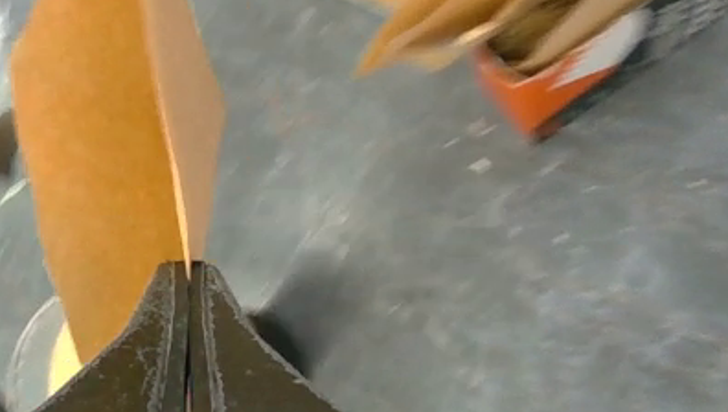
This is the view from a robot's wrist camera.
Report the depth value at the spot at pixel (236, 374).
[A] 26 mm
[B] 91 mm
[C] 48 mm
B
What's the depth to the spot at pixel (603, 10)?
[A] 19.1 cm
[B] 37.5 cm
B
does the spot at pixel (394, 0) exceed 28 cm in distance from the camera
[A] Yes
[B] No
A
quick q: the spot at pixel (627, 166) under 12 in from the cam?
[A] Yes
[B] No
B
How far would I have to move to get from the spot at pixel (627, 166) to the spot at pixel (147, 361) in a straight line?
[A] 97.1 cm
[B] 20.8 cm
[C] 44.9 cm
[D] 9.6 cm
C
